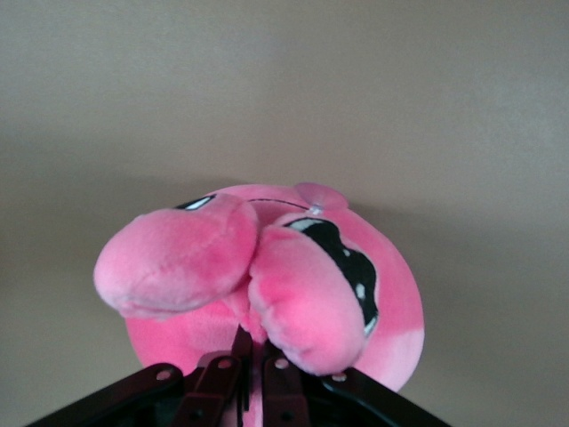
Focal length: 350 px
(1) I need the depth offset of the point at (x=409, y=194) relative to the toy @ (x=267, y=267), please. (Unit: centimeters) Format: JSON
Solution: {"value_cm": 13.8}
(2) I need the depth offset of the point at (x=448, y=54) relative to the point at (x=299, y=247), please. (Unit: centimeters) Format: JSON
Solution: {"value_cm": 11.0}
(3) Is the point at (x=333, y=193) at less than 53 cm from the camera? Format: JSON
Solution: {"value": true}
